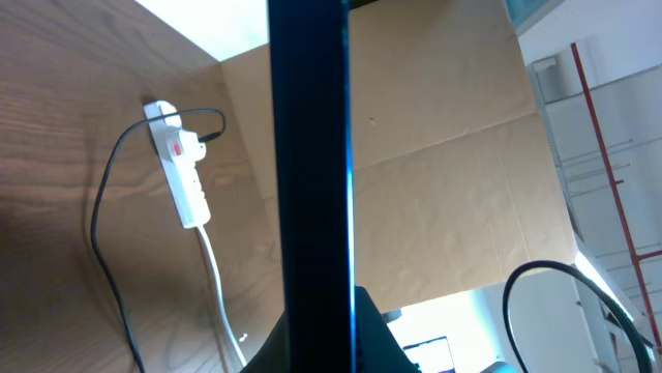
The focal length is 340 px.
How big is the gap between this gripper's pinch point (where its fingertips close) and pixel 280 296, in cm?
86.3

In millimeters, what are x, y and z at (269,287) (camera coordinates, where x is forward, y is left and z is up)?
(840, 159, -251)

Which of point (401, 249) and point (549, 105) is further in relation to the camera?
point (549, 105)

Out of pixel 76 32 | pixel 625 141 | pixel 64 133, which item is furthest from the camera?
pixel 625 141

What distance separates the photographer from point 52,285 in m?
0.304

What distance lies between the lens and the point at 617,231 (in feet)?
10.467

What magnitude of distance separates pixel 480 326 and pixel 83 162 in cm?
329.8

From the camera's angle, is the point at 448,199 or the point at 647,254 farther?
the point at 647,254

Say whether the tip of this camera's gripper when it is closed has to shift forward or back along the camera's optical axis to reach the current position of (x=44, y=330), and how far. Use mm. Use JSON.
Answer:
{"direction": "forward", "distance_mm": 191}

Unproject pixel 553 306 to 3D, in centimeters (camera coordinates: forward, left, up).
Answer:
(333.2, -221.2, -119.0)

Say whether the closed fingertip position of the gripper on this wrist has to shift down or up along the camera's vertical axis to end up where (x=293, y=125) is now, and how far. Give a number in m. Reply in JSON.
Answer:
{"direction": "up", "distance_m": 0.043}

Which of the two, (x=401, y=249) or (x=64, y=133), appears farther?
(x=401, y=249)

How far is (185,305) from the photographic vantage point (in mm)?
489

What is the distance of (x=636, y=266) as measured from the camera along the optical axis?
10.419 feet

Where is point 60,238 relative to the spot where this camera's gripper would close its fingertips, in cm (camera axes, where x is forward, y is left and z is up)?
(23.0, 26.6, -1.7)

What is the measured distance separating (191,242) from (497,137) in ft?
2.564

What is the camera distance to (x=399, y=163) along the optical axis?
926mm

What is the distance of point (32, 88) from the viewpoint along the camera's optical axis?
1.127 ft

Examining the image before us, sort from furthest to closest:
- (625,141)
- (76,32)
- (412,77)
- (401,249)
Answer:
(625,141) → (401,249) → (412,77) → (76,32)

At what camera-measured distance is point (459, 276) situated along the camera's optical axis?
946 millimetres

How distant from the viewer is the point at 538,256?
2.976ft

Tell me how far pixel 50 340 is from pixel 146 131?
0.323 metres

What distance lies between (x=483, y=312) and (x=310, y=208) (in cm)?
339.4

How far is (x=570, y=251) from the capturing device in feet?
2.929

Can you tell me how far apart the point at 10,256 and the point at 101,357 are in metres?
0.131

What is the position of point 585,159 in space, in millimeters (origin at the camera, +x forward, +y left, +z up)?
(3179, -2418, 269)

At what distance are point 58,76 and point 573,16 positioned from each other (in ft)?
9.943
